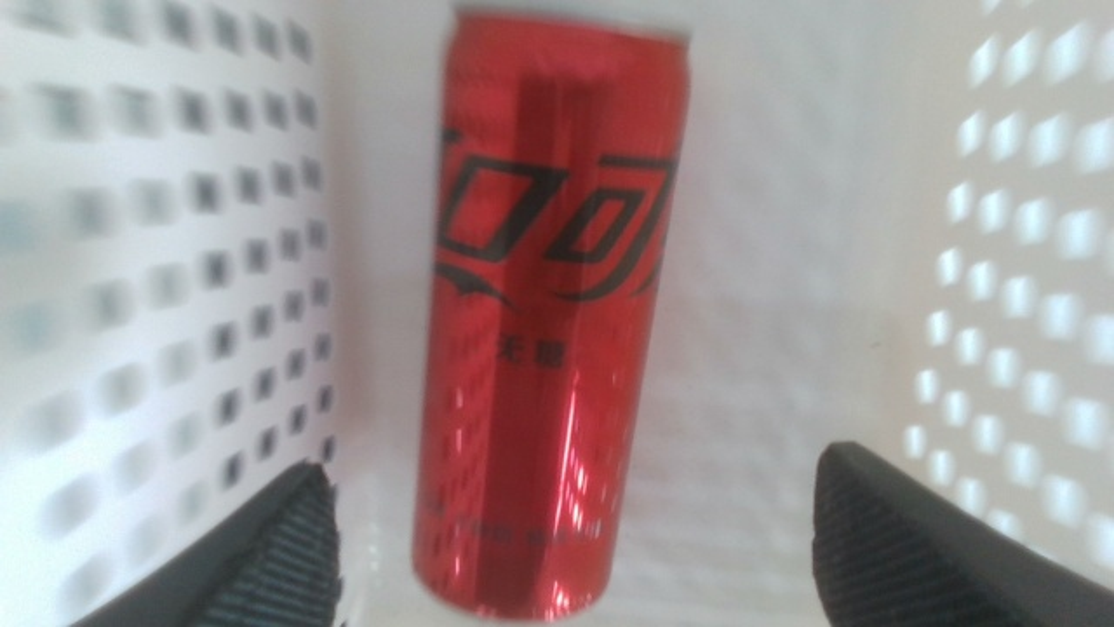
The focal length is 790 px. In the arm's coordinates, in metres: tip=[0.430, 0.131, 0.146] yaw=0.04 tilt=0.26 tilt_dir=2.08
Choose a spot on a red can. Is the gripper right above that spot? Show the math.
Red can: pixel (566, 84)
Going straight down, the gripper lands at: (613, 395)
Offset right in the image: about -0.007 m
Offset up in the image: about 0.069 m
Image right, in the arm's axes = (cos(yaw), sin(yaw)) = (cos(0.04), sin(0.04)) = (0.999, 0.040)
Image up, in the arm's axes = (-sin(yaw), cos(yaw)) = (-0.040, 0.999)
Move = offset right * image right + offset up * image up = -0.007 * (0.999, 0.040) + 0.069 * (-0.040, 0.999) = (-0.010, 0.069) m
Goal = tip + move = (0.430, 0.131) + (-0.010, 0.069) = (0.420, 0.200) m
Distance to move = sqrt((-0.010)^2 + 0.069^2) = 0.070 m
Lined up (within 0.02 m)? 0.070 >= 0.02, so no
